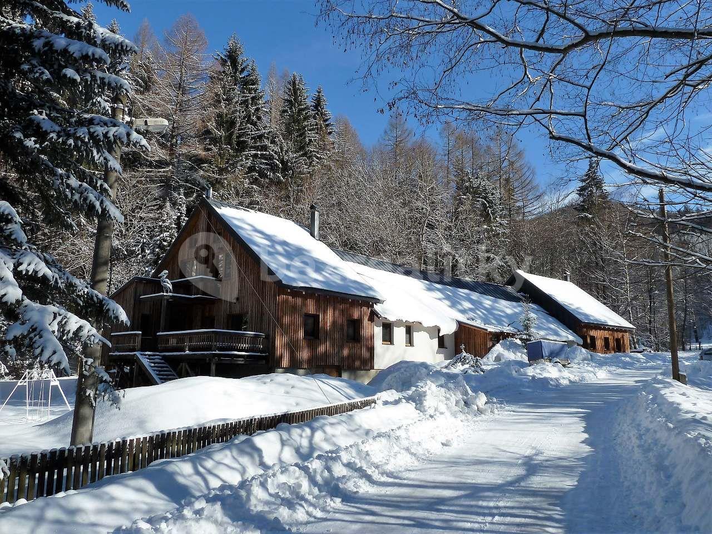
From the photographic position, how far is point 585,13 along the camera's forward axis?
5039 mm

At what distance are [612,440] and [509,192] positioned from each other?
4175 cm

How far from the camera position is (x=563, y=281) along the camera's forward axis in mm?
46594

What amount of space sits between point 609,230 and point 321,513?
839cm

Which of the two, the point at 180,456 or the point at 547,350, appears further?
the point at 547,350

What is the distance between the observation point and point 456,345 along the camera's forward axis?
94.6 feet

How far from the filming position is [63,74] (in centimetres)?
675

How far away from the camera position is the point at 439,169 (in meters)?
49.2

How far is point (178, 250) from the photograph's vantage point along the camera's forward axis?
2539cm

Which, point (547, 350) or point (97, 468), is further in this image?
point (547, 350)

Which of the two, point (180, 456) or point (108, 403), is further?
point (108, 403)

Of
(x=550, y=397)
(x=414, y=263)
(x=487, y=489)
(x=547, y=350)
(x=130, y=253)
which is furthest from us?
(x=414, y=263)

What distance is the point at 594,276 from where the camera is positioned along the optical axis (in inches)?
2046

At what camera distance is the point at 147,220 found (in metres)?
32.2

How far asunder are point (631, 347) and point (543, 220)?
15.9 m

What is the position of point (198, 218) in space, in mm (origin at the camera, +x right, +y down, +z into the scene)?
(-7817, -2421, 24266)

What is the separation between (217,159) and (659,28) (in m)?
34.7

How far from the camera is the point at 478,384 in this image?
59.2 ft

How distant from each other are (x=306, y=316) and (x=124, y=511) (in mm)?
16852

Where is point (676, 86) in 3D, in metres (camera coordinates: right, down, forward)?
(3.58, -2.01, 5.44)

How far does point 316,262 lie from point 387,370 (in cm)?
613

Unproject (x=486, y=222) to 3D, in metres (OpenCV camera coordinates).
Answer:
(13.18, -4.52, 49.28)

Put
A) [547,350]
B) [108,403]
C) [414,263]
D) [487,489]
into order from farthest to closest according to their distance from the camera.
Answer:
[414,263] → [547,350] → [108,403] → [487,489]
